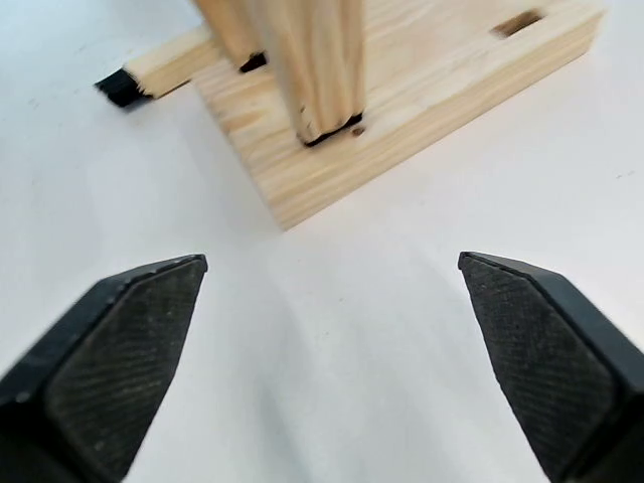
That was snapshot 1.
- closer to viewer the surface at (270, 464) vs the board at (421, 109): the surface at (270, 464)
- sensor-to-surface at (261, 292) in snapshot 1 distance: 15.7 centimetres
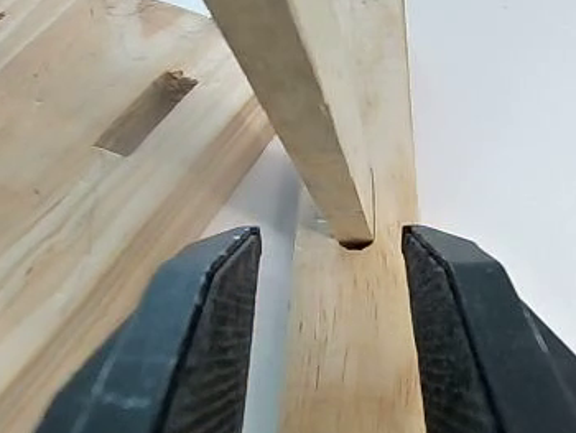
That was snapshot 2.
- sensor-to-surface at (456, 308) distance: 6.6 centimetres
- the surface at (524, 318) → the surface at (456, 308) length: 0.8 centimetres
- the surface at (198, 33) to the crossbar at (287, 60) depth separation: 11.8 centimetres
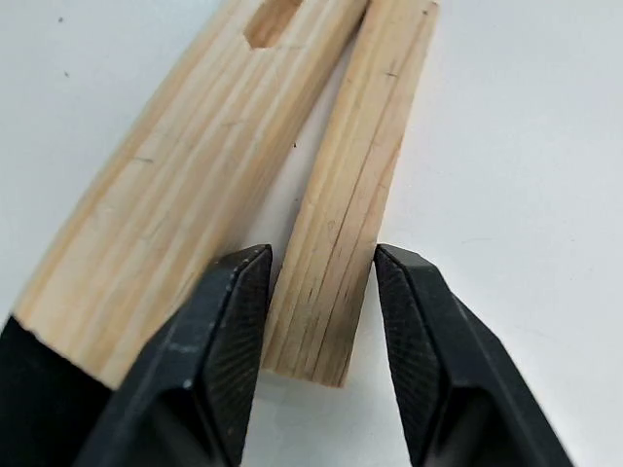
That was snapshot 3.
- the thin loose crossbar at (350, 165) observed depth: 10.1 centimetres
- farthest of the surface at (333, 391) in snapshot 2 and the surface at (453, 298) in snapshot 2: the surface at (333, 391) in snapshot 2
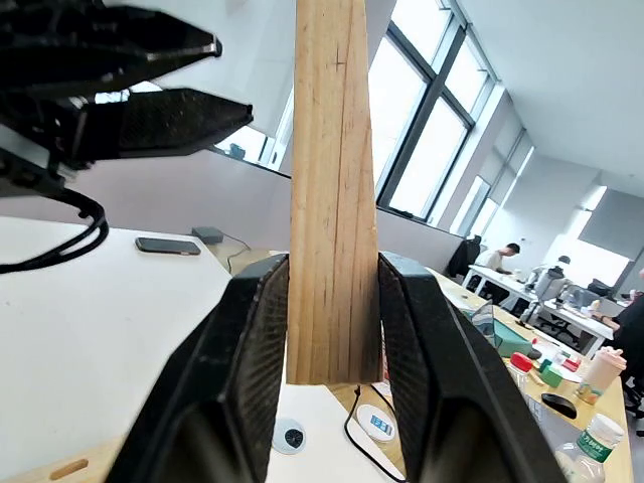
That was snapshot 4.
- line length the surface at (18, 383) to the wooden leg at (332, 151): 49.2 centimetres
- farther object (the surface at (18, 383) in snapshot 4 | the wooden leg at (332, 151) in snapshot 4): the surface at (18, 383) in snapshot 4
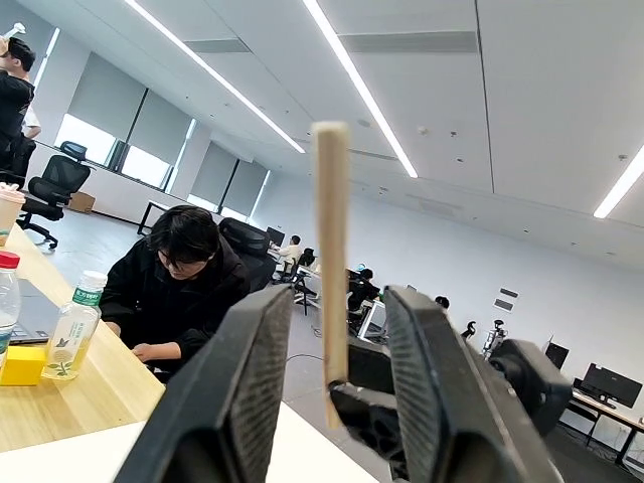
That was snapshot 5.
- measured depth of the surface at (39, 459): 38.1 centimetres
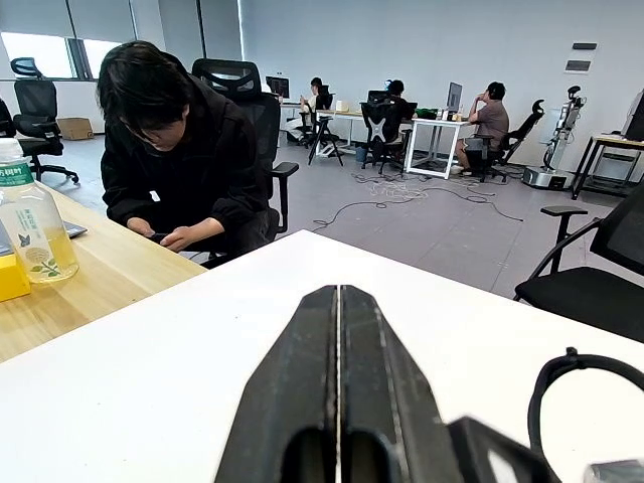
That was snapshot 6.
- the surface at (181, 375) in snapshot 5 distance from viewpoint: 6.1 centimetres
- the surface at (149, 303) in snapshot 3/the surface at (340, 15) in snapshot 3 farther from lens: the surface at (340, 15) in snapshot 3
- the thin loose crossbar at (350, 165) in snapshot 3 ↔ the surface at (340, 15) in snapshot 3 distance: 5.8 centimetres
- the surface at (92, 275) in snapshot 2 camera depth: 13.7 centimetres
